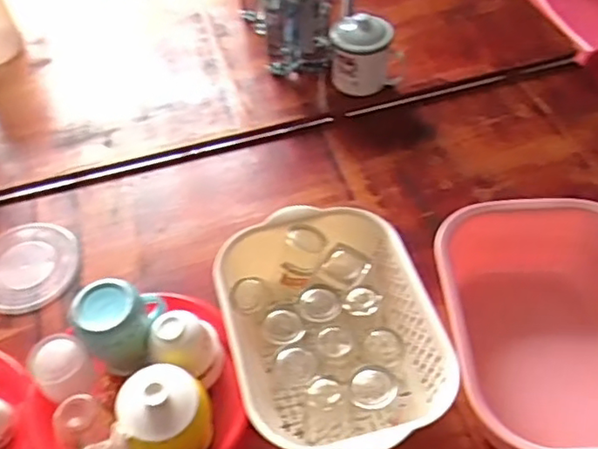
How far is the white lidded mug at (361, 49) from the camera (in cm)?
100.6
